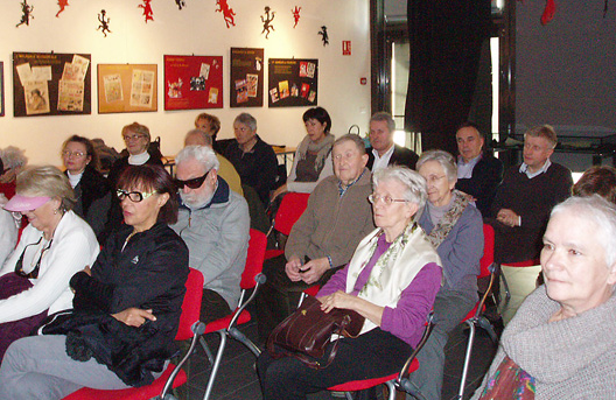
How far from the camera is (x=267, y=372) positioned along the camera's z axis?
2732 mm

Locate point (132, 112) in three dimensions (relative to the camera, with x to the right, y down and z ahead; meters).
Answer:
(-2.07, -1.03, 7.63)

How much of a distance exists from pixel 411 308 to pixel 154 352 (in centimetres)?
108

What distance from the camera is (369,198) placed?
10.2ft

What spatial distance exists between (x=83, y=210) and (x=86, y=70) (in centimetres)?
274

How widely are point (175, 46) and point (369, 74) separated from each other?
12.9 ft

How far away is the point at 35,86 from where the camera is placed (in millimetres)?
6697

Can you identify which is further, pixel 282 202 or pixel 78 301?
pixel 282 202

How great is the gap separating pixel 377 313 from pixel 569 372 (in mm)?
1059

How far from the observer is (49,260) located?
3.00 metres

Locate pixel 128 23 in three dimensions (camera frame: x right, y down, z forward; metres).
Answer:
(-2.07, -2.03, 7.49)

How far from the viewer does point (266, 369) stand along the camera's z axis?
110 inches

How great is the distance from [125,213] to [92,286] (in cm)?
36

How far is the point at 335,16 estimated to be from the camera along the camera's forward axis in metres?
10.3

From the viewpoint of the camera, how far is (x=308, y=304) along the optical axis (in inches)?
112

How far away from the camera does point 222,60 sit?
8.65 m

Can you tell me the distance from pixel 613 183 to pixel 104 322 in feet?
8.15

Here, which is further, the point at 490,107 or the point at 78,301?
the point at 490,107

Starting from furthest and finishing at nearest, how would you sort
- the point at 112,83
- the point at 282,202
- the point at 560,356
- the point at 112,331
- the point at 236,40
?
the point at 236,40 > the point at 112,83 > the point at 282,202 > the point at 112,331 > the point at 560,356

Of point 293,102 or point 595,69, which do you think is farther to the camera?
point 293,102

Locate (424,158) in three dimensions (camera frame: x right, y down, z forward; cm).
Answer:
(68, -24, 381)

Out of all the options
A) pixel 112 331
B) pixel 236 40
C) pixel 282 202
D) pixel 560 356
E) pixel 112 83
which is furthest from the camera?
pixel 236 40

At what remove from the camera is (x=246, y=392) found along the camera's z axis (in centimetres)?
376
